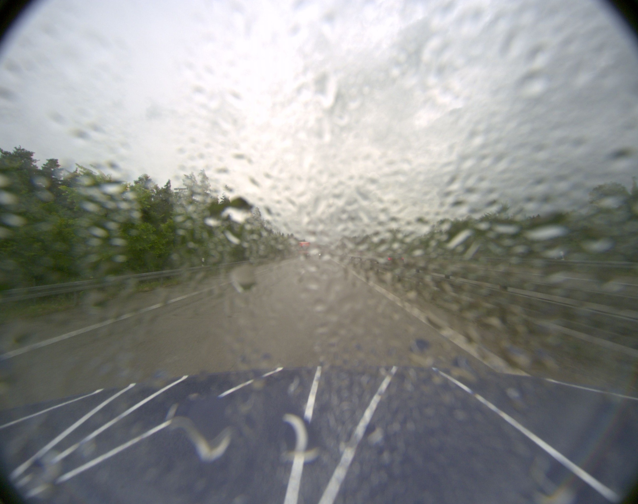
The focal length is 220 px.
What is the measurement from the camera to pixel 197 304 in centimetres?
755

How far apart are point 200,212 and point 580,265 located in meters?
27.4

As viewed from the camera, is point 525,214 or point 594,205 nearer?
point 594,205

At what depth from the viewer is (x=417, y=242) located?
44.0 metres

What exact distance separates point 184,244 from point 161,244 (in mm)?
3851

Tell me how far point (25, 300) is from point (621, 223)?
2839 centimetres

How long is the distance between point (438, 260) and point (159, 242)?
101 feet

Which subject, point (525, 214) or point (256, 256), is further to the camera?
point (256, 256)

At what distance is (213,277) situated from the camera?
16.5 meters

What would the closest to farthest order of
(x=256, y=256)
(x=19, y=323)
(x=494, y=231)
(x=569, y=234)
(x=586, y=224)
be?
1. (x=19, y=323)
2. (x=586, y=224)
3. (x=569, y=234)
4. (x=494, y=231)
5. (x=256, y=256)

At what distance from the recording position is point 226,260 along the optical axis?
27180 millimetres

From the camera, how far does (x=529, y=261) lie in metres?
17.4

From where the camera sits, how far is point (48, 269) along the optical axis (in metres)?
9.57

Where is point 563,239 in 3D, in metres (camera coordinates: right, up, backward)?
(20.00, 1.23, -18.39)

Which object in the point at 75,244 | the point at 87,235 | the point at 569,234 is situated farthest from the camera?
the point at 569,234

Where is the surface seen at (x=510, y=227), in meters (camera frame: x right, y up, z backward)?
(19.87, 2.88, -23.45)

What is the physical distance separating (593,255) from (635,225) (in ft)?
8.35

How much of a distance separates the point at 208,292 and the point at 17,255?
6255mm

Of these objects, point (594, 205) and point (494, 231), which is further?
point (494, 231)

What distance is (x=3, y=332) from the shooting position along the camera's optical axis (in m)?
5.28

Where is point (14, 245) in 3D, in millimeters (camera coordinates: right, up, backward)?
(-11254, 315, -8245)

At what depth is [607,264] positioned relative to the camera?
12.5 metres

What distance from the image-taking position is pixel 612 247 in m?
14.1
